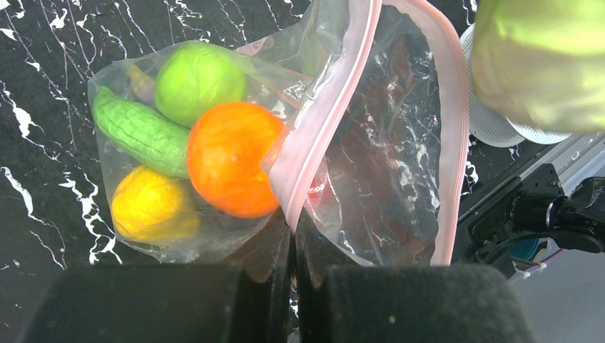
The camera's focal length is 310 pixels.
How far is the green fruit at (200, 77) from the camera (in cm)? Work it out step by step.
Real span: about 7.3 cm
Edge pixels: (155, 101), (232, 62)
Span in pixels = sqrt((232 - 155)^2 + (101 - 62)^2) = 86 px
Distance from the camera = focal length * real span / span in pixels = 310 * 7.3 / 86 = 26.3 cm
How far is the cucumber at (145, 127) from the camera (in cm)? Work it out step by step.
Real span: about 4.2 cm
Edge pixels: (130, 154), (155, 112)
Span in pixels = sqrt((155 - 130)^2 + (154 - 112)^2) = 49 px
Distance from the camera = focal length * real span / span in pixels = 310 * 4.2 / 49 = 26.6 cm
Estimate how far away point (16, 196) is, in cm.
28.5
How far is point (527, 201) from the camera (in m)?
0.450
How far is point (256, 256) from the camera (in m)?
0.084
